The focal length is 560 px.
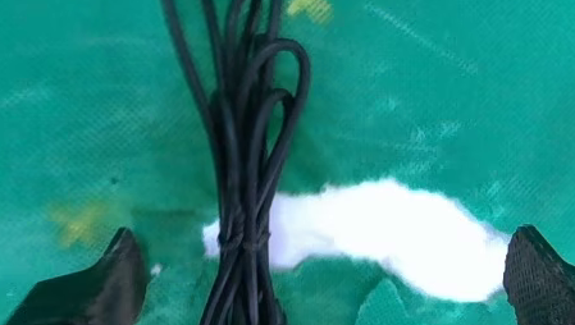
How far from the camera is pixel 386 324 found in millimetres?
166

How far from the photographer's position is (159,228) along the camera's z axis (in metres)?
0.154

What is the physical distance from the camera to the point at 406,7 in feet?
0.521

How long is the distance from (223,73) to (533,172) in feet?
0.319

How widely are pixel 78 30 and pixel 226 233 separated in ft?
0.213

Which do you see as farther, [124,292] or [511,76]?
[511,76]

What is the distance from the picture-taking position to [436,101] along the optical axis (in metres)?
0.163

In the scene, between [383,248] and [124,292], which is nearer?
[124,292]

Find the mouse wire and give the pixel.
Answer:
[247,214]

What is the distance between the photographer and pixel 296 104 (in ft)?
0.496

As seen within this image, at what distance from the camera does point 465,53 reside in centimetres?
16.3

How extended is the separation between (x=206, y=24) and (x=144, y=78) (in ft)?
0.072

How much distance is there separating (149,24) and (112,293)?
0.232 feet

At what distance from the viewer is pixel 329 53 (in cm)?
15.7

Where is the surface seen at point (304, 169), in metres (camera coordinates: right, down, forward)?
(0.005, 0.002, 0.158)

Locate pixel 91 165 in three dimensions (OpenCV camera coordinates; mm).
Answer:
(-52, 1, 149)

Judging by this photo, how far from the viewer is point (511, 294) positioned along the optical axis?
144 mm
